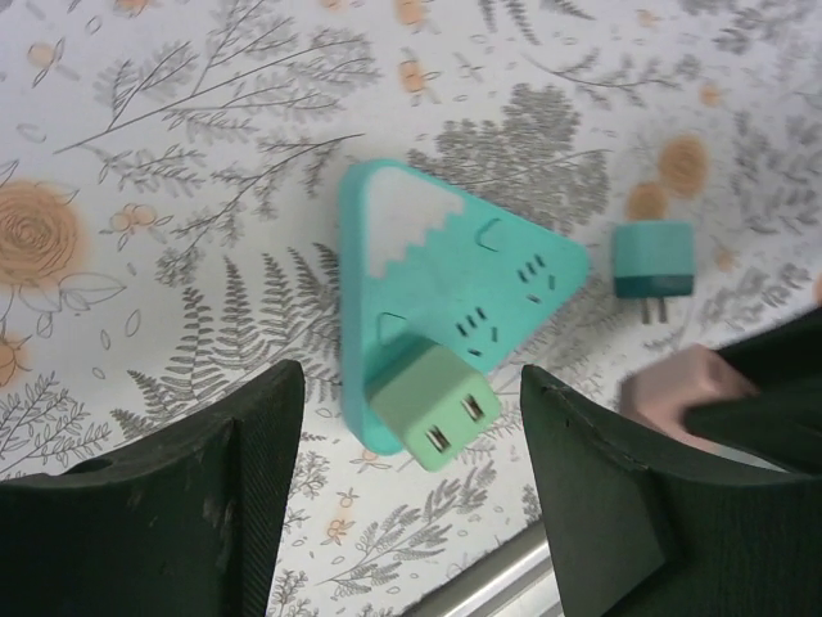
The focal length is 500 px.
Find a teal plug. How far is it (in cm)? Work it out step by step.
Location: (653, 261)
Edge pixels: (613, 273), (694, 269)
Span in the image = sqrt((694 - 613)**2 + (273 - 269)**2) = 81 px
Physical span ~ 4.5 cm
Distance = focal length * physical span / span in the image = 500 * 4.5 / 81 = 27.8 cm
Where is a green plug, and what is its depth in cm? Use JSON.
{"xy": [434, 409], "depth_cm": 18.9}
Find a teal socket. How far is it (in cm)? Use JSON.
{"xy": [450, 264], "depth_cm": 23.4}
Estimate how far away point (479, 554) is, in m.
0.286
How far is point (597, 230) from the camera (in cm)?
30.5
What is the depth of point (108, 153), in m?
0.225
